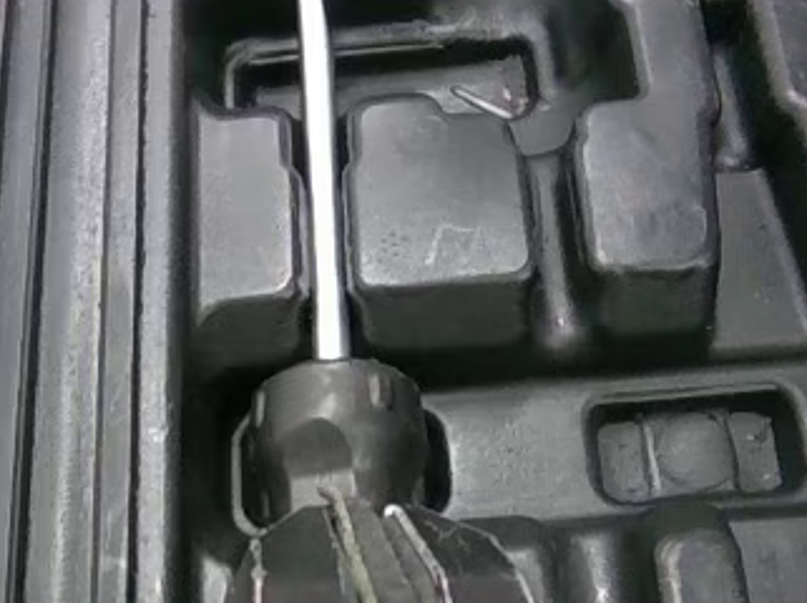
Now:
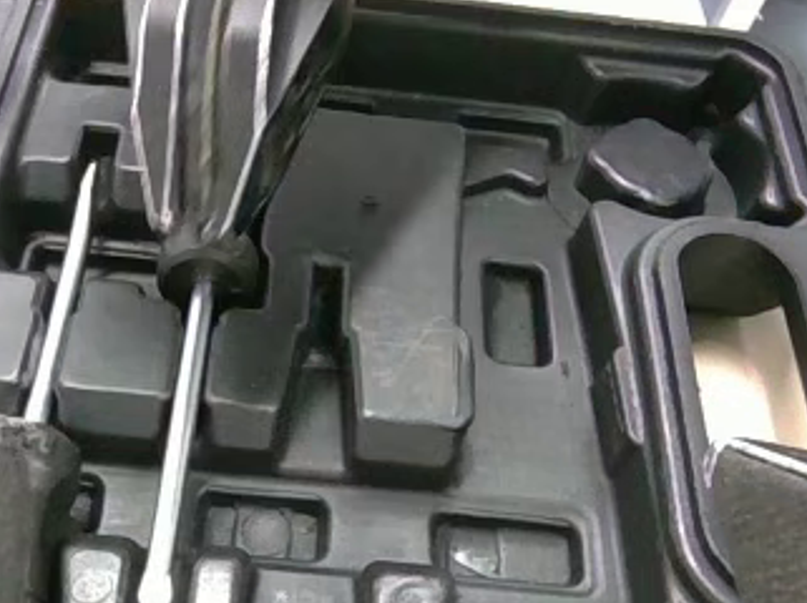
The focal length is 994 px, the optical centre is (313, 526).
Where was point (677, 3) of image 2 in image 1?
out of view
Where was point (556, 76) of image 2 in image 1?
out of view
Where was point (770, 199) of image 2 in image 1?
out of view
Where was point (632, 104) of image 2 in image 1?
out of view
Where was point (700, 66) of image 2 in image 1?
out of view
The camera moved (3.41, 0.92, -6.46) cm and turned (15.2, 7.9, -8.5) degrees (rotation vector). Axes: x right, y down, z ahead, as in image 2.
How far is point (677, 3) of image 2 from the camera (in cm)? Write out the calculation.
In image 1: out of view, so can't triangulate
Estimated depth: about 28.6 cm
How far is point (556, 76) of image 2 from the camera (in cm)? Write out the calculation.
In image 1: out of view, so can't triangulate
Estimated depth: about 25.1 cm
